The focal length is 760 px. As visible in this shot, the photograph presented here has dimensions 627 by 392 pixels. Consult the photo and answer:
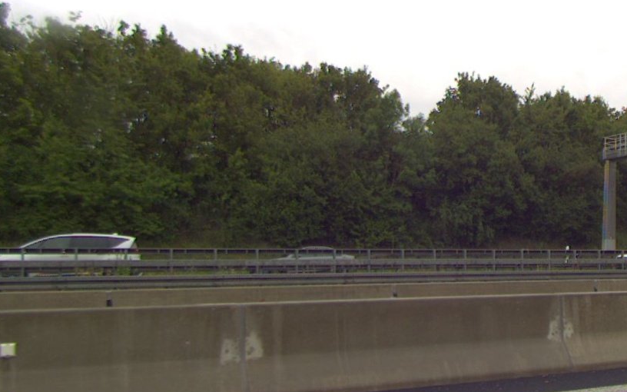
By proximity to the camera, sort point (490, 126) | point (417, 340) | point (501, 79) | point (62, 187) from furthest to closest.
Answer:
point (501, 79) → point (490, 126) → point (62, 187) → point (417, 340)

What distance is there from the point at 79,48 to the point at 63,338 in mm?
44944

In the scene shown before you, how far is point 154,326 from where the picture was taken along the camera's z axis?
21.4 ft

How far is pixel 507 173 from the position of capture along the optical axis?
5031cm

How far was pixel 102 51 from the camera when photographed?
45.8 m

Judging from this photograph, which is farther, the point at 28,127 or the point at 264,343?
the point at 28,127

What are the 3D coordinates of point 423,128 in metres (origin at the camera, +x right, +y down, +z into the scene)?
(6.86, -4.04, 46.86)

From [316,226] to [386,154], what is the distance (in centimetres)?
942

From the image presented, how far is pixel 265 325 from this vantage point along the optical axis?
6834 millimetres

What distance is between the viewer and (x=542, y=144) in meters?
53.0

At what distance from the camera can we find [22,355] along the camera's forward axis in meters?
6.19

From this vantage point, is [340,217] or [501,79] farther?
[501,79]

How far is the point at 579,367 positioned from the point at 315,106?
45.8 m

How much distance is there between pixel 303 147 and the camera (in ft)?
151

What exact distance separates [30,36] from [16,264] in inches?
1422

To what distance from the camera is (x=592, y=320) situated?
809cm

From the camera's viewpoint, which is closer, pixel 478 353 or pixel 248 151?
pixel 478 353

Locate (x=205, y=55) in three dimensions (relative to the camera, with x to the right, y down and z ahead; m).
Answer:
(-6.71, -8.72, 51.69)

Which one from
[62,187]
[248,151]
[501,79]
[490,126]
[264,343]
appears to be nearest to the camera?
[264,343]

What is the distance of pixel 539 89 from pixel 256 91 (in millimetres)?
25190

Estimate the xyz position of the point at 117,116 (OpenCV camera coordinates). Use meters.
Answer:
(-11.17, -4.42, 47.65)

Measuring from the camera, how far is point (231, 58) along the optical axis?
50552mm

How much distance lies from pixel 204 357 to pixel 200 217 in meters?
39.0
